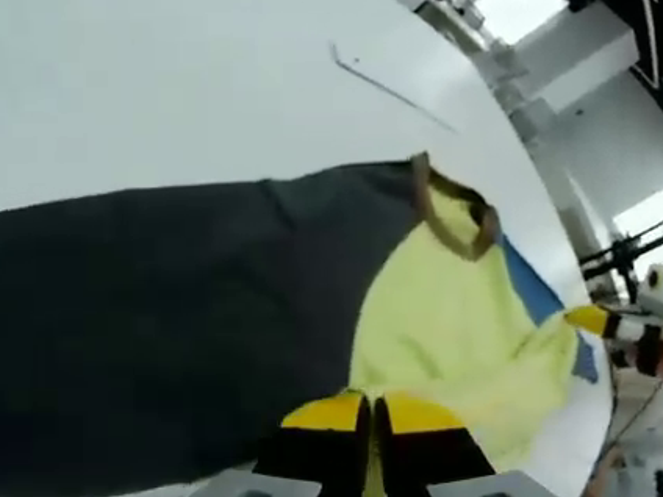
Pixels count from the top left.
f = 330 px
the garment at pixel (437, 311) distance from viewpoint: 22 centimetres
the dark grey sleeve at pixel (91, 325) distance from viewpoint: 10 centimetres
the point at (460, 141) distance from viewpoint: 44 centimetres
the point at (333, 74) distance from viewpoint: 30 centimetres
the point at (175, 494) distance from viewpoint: 9 centimetres
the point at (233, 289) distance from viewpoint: 14 centimetres
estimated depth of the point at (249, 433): 12 centimetres
